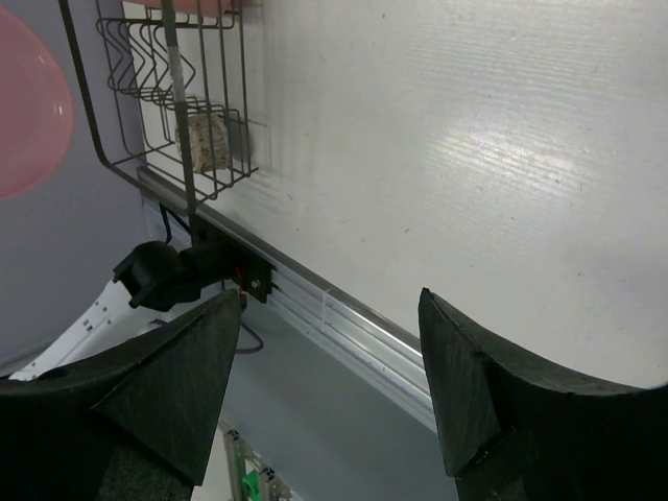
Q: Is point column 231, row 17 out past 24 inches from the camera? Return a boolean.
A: false
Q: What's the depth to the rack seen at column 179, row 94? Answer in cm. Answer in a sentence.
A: The camera is separated from the rack seen at column 179, row 94 by 36.8 centimeters.
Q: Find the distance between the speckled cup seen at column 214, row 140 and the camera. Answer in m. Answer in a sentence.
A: From the lens, the speckled cup seen at column 214, row 140 is about 0.477 meters away.
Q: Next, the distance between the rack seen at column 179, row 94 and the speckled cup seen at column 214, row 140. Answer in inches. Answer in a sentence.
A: The rack seen at column 179, row 94 and the speckled cup seen at column 214, row 140 are 4.3 inches apart.
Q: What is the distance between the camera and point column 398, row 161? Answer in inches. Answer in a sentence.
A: The distance from the camera to point column 398, row 161 is 14.2 inches.
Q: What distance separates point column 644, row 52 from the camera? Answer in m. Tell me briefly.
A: Point column 644, row 52 is at a depth of 0.224 meters.
